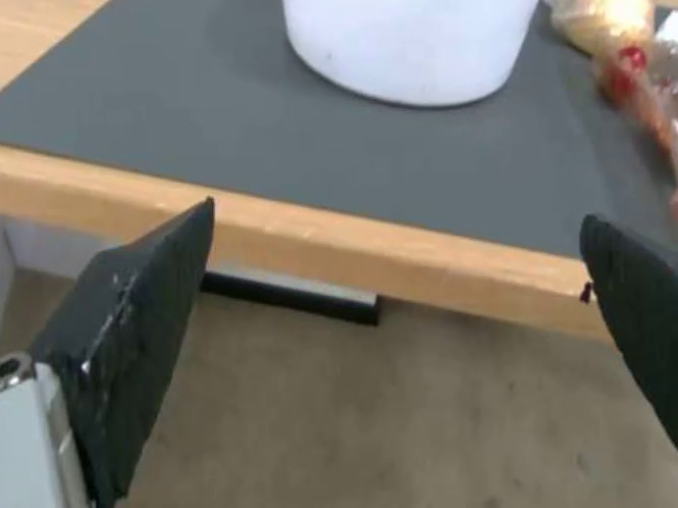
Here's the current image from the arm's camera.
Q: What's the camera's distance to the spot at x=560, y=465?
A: 105.1 cm
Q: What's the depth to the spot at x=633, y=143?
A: 34.2 cm
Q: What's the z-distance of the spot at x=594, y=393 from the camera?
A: 117.0 cm
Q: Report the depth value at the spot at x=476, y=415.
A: 111.5 cm
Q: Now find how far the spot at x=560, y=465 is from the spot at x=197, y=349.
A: 86.4 cm
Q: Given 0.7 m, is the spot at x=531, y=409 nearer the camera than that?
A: no
